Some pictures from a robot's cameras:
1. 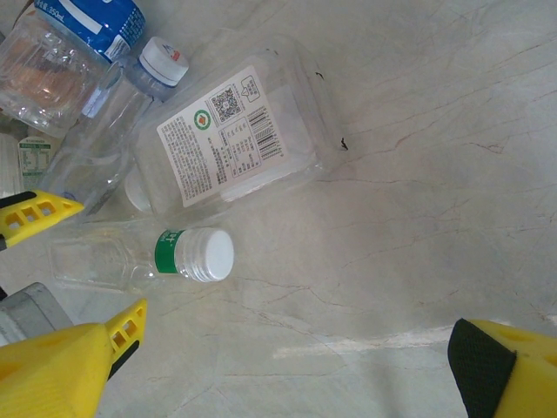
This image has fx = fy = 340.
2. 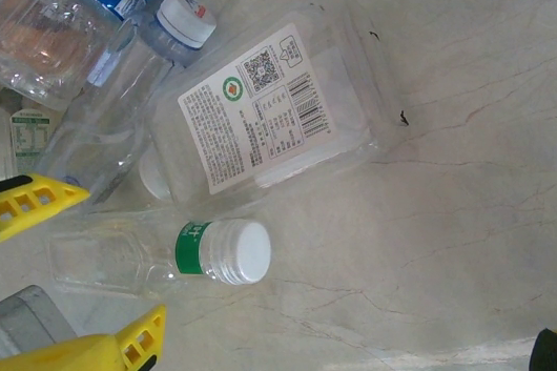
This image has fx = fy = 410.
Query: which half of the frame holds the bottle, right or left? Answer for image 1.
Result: Left.
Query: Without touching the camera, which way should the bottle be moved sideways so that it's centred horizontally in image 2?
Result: Right.
